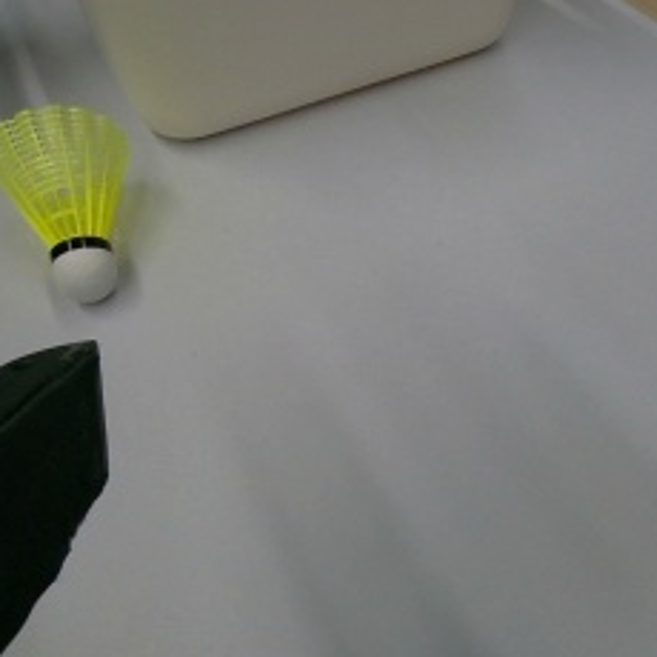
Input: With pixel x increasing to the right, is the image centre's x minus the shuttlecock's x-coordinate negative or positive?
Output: Positive.
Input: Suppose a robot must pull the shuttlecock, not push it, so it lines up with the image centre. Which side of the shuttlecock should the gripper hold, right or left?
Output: Right.
